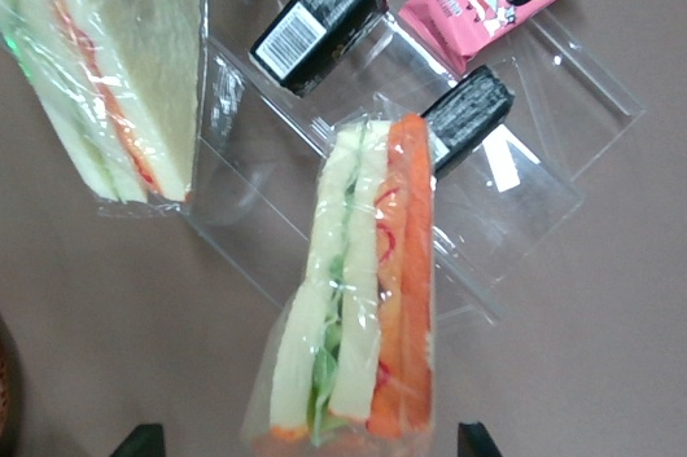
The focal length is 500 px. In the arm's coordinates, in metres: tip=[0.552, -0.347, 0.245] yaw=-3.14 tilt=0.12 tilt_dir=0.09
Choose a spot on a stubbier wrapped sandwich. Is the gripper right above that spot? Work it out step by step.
Stubbier wrapped sandwich: pixel (95, 62)
Where the gripper would land: (316, 428)
Gap right in the picture ≈ -0.088 m
Gap up in the picture ≈ 0.123 m
Picture right, in the arm's axes = (cos(yaw), sin(yaw)) = (cos(-3.14), sin(-3.14)) = (-1.000, -0.002)
Picture up, in the arm's axes = (-sin(yaw), cos(yaw)) = (0.002, -1.000)
Move = gap right · picture right + gap up · picture up = -0.088 · (-1.000, -0.002) + 0.123 · (0.002, -1.000) = (0.088, -0.123) m
New position = tip + move = (0.552, -0.347) + (0.088, -0.123) = (0.640, -0.470) m
Distance to move = √(0.088² + (-0.123)²) = 0.151 m
Lined up (within 0.02 m)? 0.151 ≥ 0.02, so no
